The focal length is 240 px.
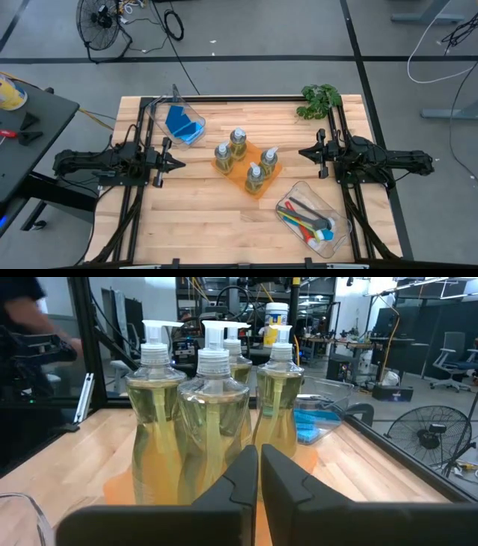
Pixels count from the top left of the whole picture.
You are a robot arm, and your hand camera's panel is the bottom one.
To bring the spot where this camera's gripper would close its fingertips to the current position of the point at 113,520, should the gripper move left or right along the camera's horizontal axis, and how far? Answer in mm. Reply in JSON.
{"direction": "left", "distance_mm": 28}

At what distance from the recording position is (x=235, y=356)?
1.191 feet

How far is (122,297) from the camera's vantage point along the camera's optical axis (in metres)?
5.028

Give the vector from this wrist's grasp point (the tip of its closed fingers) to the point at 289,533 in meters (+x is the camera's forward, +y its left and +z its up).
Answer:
(-0.041, -0.004, -0.015)

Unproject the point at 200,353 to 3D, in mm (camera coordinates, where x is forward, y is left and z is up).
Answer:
(196, 30, 48)

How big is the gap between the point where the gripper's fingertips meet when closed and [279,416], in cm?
21.9

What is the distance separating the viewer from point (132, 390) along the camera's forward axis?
0.236 meters

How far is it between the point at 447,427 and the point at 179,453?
2170 mm

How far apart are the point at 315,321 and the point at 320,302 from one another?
40.7cm

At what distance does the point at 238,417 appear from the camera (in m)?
0.206

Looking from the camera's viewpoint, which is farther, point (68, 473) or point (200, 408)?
point (68, 473)

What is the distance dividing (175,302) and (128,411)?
5.852m

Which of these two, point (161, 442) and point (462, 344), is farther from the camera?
point (462, 344)

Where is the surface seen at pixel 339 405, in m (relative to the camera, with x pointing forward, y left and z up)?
(0.697, -0.297, 0.023)

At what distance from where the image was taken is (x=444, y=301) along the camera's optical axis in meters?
4.619

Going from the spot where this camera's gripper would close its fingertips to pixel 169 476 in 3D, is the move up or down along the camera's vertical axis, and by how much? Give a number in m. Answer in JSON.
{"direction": "down", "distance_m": 0.049}

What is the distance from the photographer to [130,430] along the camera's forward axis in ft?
1.950

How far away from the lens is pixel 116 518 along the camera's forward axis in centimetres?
3.5

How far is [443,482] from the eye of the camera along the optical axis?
0.398m

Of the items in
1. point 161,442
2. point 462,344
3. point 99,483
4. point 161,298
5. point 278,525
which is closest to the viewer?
point 278,525

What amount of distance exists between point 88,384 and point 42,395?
0.218 meters

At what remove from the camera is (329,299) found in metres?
5.494

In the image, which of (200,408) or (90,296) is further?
(90,296)

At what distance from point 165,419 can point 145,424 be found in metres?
0.020

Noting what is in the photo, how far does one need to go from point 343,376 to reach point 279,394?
5.180m

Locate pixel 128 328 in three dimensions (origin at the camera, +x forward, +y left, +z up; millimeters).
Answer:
(5338, 2392, 1885)

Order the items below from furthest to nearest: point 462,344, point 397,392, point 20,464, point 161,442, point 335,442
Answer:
point 462,344, point 397,392, point 335,442, point 20,464, point 161,442
